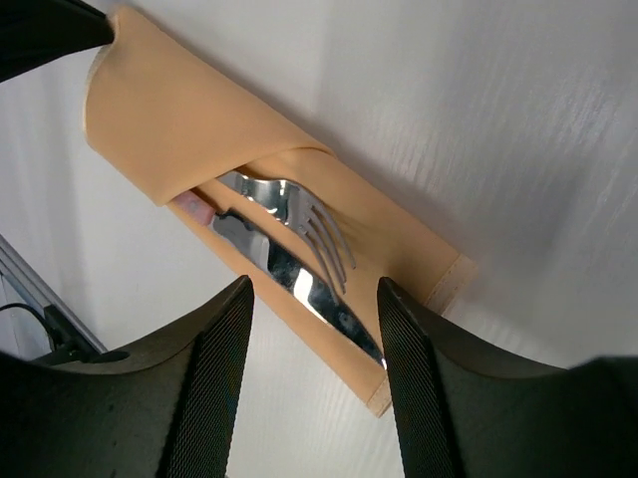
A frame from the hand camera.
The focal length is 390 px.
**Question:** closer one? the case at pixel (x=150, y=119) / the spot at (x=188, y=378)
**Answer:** the spot at (x=188, y=378)

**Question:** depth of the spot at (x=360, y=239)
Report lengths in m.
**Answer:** roughly 0.151 metres

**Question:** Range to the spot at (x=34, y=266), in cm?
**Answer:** roughly 50.8 centimetres

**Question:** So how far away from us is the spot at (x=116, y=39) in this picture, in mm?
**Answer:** roughly 221 millimetres

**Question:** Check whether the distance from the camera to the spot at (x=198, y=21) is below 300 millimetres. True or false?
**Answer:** true

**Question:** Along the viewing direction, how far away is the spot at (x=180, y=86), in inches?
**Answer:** roughly 7.7 inches

